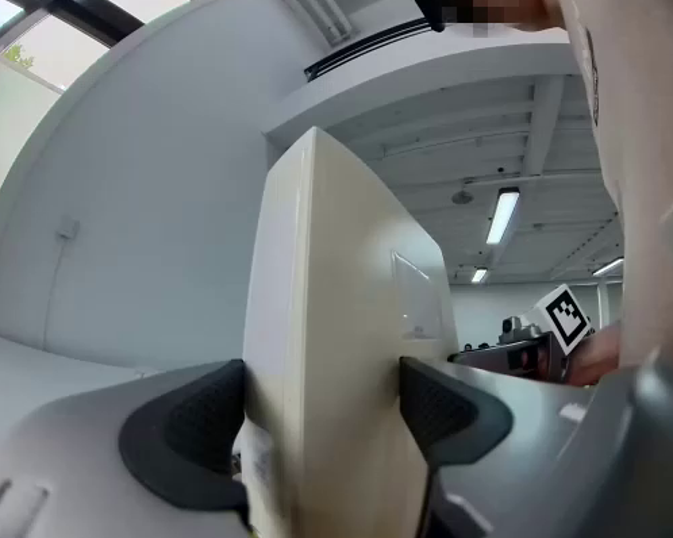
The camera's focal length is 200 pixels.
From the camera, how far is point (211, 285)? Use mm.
Around 1013 millimetres
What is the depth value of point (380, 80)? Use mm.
Around 917 millimetres
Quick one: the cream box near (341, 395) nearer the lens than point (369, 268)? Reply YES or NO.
YES
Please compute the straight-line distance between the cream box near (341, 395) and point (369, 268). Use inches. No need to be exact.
Around 2 inches
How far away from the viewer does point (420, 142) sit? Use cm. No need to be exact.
Around 160 centimetres
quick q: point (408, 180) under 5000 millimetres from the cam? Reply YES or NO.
YES
